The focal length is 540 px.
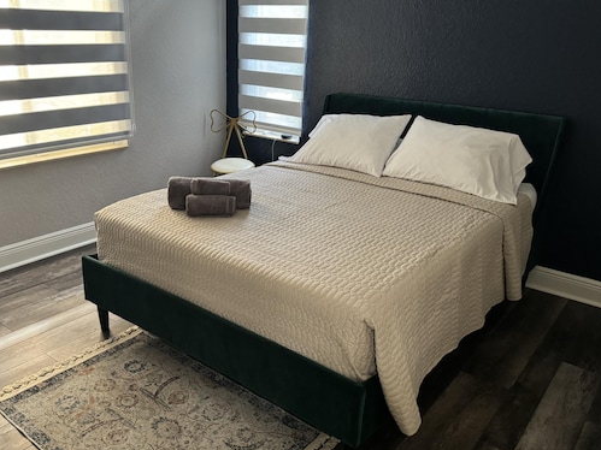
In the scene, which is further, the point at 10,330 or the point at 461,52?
the point at 461,52

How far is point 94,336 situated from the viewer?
2.57m

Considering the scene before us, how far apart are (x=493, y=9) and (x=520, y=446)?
90.3 inches

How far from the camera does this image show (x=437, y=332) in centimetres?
206

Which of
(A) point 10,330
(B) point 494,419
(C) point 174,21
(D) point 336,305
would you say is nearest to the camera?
(D) point 336,305

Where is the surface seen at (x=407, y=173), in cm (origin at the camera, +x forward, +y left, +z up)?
(305, -59, 28)

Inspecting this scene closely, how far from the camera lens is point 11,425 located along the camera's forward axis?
1.98 m

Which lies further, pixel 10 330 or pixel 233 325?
pixel 10 330

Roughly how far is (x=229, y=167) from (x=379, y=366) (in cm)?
242

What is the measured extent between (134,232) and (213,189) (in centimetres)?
39

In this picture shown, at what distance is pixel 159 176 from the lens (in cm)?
402

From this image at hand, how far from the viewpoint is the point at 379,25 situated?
3522mm

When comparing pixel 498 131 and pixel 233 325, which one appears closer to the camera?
pixel 233 325

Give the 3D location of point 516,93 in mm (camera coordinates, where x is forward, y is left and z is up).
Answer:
(3149, -1215, 747)

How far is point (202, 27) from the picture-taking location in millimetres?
4028

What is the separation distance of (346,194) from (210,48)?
2.01m

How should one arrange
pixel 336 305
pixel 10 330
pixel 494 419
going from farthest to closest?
pixel 10 330 > pixel 494 419 > pixel 336 305

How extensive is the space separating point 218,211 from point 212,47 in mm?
2245

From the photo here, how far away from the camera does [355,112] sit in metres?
3.67

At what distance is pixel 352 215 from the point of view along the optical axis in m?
2.48

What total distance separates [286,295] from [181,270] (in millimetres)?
517

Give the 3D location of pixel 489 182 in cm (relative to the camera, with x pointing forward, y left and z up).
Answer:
(283, -96, 22)

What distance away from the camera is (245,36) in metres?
4.14
